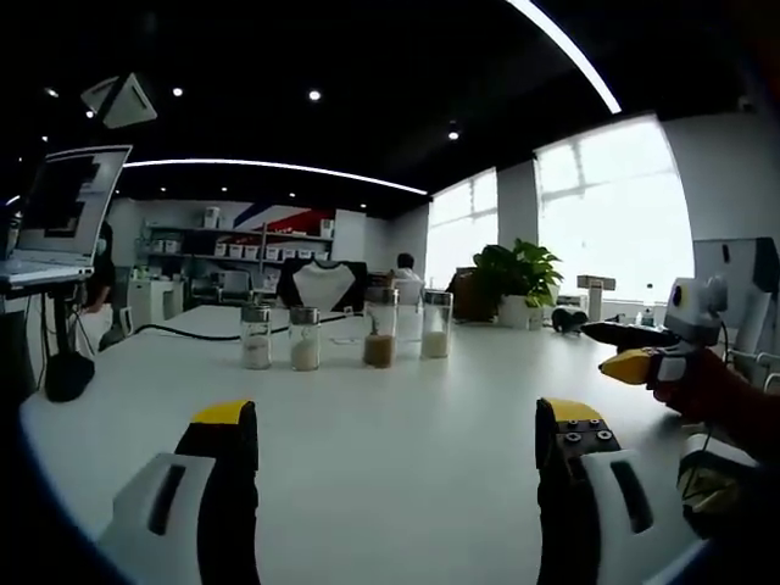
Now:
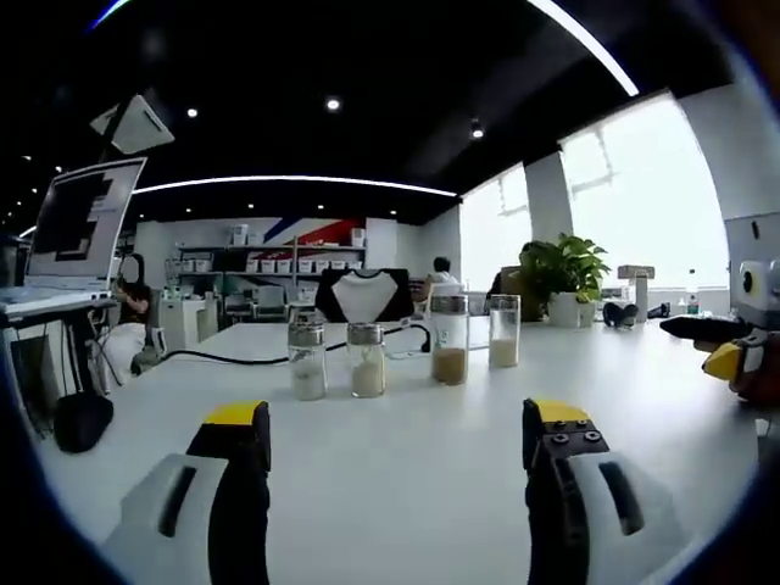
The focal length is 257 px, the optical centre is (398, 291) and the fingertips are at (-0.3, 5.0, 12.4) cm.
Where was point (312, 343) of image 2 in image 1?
[259, 320]
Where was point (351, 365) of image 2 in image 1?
[292, 342]
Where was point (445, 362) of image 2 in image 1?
[375, 347]
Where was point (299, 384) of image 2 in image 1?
[247, 355]
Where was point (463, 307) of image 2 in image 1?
[393, 299]
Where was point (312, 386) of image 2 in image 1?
[257, 357]
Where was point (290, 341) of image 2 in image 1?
[242, 318]
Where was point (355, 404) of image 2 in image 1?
[293, 376]
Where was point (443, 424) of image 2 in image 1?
[373, 402]
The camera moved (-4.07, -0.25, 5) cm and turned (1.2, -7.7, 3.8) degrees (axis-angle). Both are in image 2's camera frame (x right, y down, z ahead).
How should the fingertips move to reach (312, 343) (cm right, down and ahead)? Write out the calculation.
Match in image 1: (259, 320)
Lens distortion: too large to triangulate
Depth by eye ≈ 26.9 cm
Right of the camera ≈ -9.5 cm
Down from the camera ≈ 5.8 cm
Offset = (right, down, depth) - fingertips = (-9.5, 5.8, 26.9) - (-0.3, 5.0, 12.4) = (-9.2, 0.8, 14.5) cm
Between the fingers? no
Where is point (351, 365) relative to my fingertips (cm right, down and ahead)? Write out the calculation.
Match in image 1: (292, 342)
Lens distortion: too large to triangulate
Depth by eye ≈ 29.0 cm
Right of the camera ≈ -5.5 cm
Down from the camera ≈ 8.7 cm
Offset = (right, down, depth) - fingertips = (-5.5, 8.7, 29.0) - (-0.3, 5.0, 12.4) = (-5.2, 3.7, 16.6) cm
Between the fingers? no
